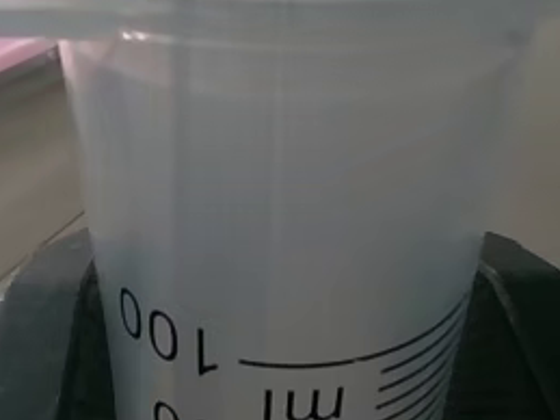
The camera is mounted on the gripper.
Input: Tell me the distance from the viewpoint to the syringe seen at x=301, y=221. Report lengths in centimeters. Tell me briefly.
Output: The camera is separated from the syringe seen at x=301, y=221 by 6.1 cm.
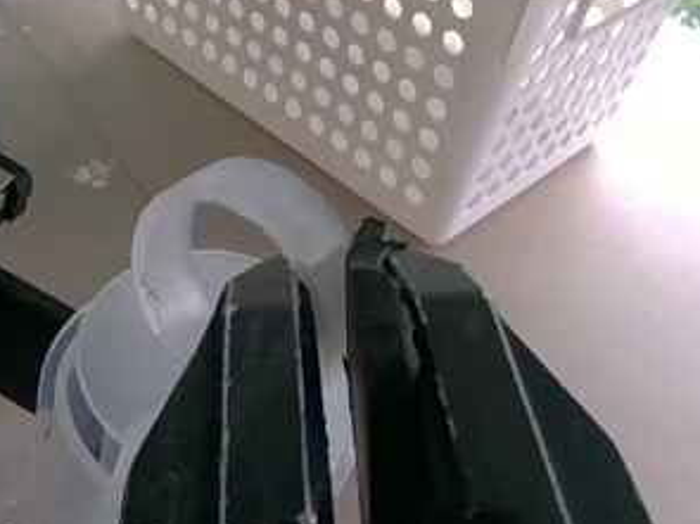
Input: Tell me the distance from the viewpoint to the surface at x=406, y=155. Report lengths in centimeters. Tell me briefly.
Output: The camera is separated from the surface at x=406, y=155 by 41.1 cm.
